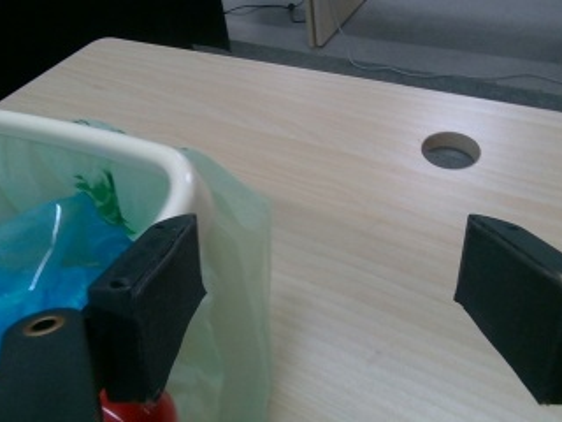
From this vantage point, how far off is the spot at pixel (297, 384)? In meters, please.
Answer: 0.230
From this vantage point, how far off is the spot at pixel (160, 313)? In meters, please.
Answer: 0.073
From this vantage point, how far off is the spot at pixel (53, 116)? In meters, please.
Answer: 0.465
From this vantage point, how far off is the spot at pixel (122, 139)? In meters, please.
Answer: 0.166
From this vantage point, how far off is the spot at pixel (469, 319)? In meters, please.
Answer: 0.237
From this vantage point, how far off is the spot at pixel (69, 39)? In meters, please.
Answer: 1.229
